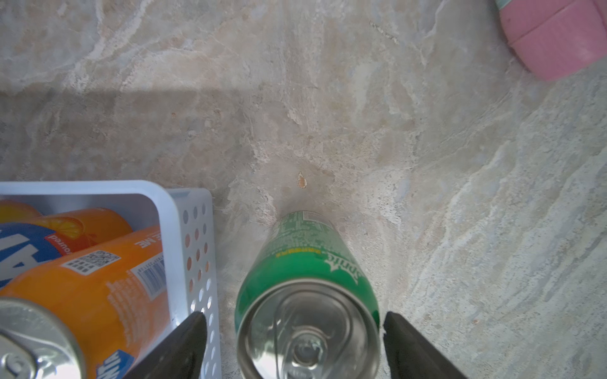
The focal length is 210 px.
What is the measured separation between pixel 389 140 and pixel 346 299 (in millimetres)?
142

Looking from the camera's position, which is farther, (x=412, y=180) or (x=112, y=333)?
(x=412, y=180)

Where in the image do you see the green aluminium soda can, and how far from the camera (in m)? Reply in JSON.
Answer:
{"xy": [305, 262], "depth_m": 0.086}

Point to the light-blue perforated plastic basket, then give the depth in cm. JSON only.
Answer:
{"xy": [193, 249], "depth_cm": 13.7}

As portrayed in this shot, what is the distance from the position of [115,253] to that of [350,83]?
7.66 inches

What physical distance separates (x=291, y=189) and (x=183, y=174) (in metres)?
0.097

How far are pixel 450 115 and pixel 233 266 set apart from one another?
22.4 centimetres

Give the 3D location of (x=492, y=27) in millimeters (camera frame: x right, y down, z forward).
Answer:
(152, -125, 164)

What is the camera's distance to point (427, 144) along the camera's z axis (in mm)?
179

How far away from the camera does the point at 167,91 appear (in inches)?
7.16

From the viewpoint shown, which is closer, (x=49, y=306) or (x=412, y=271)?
(x=49, y=306)

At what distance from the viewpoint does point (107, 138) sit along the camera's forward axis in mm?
189

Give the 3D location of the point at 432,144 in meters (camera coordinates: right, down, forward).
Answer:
(0.117, -0.045, 0.178)

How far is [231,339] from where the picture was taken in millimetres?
206

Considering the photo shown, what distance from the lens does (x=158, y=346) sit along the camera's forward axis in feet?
0.234

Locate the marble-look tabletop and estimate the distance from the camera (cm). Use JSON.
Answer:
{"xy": [328, 114], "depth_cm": 17.9}

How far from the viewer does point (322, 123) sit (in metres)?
0.180

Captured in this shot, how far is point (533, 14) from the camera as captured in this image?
13.5cm

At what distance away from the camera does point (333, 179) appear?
7.29 inches

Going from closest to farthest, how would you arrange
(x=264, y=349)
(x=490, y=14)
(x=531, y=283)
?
(x=264, y=349), (x=490, y=14), (x=531, y=283)
